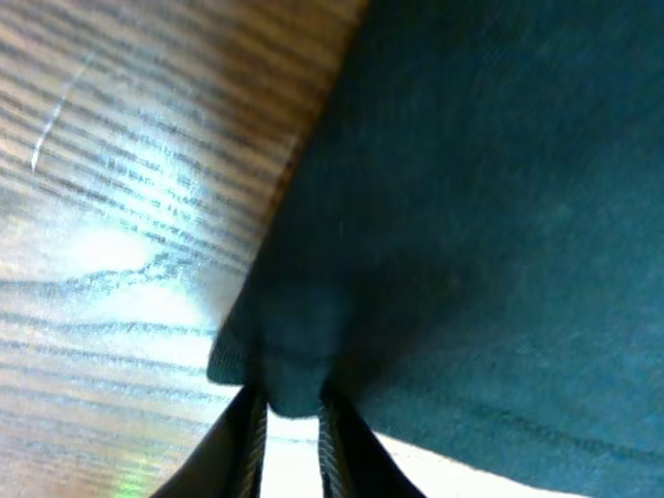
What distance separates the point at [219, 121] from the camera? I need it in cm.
6.4
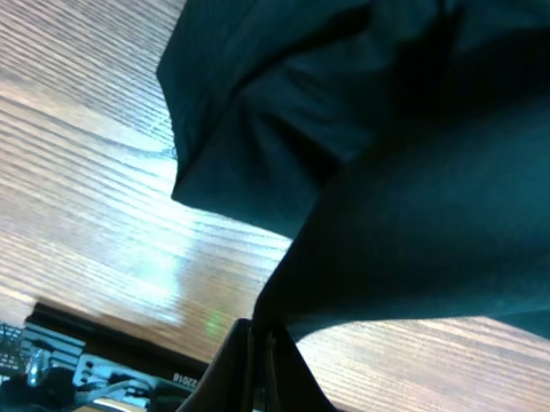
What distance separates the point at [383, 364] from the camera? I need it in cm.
30.5
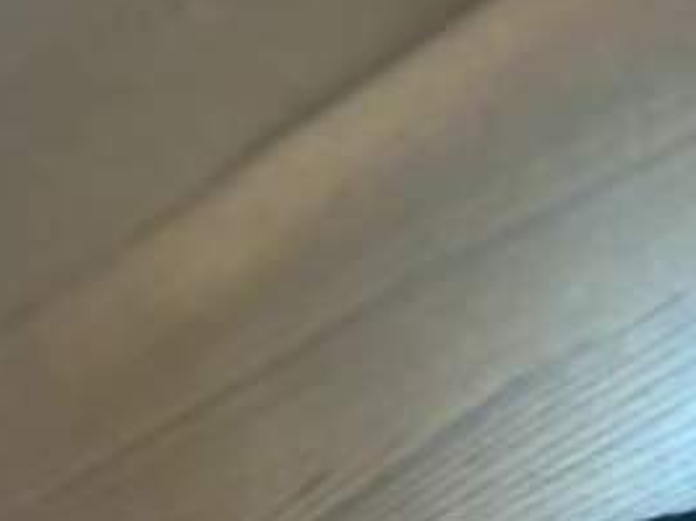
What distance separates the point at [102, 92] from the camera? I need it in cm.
58.4
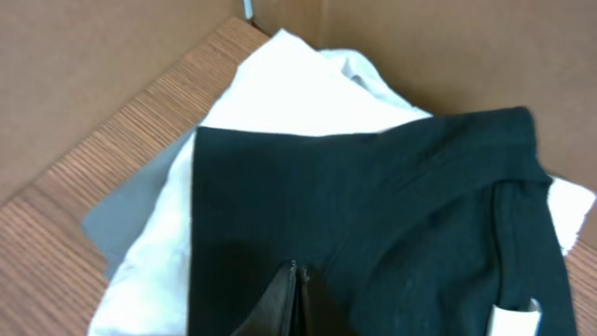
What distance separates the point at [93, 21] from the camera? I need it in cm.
22.8
